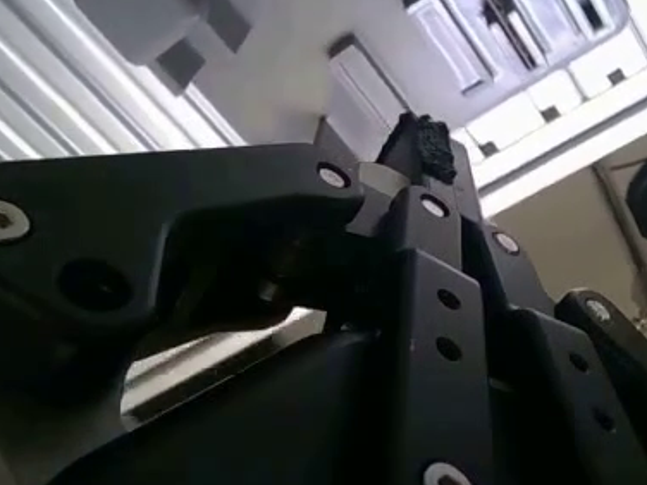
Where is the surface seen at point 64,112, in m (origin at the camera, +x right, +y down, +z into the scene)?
(-0.143, -0.073, 0.394)

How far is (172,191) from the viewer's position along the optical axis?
9.0 centimetres

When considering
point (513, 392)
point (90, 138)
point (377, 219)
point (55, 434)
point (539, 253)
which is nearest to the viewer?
point (55, 434)

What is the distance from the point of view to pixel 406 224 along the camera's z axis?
10.8cm

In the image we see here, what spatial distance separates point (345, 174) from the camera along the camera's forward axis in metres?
0.113

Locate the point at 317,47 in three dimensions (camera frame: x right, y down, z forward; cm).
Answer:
(-0.3, -9.9, 34.2)

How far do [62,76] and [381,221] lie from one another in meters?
0.316

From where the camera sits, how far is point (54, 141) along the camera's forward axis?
0.407 meters

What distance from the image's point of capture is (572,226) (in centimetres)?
131.6

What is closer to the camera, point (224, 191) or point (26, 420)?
point (26, 420)

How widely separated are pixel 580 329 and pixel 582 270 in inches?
54.09

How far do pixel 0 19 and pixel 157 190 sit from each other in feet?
1.083

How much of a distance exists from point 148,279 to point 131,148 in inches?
13.61

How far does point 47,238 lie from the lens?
7.5cm

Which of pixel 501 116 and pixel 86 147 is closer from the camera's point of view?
pixel 501 116

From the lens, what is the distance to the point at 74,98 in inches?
15.25

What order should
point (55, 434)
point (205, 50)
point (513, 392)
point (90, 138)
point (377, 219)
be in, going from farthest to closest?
1. point (90, 138)
2. point (205, 50)
3. point (377, 219)
4. point (513, 392)
5. point (55, 434)

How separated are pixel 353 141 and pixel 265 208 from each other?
0.918 feet

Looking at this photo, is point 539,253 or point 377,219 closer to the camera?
point 377,219

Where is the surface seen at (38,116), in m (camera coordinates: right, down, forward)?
(-0.159, -0.072, 0.397)

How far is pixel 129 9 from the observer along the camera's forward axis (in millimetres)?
202

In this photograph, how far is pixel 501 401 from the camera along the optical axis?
8.9 centimetres
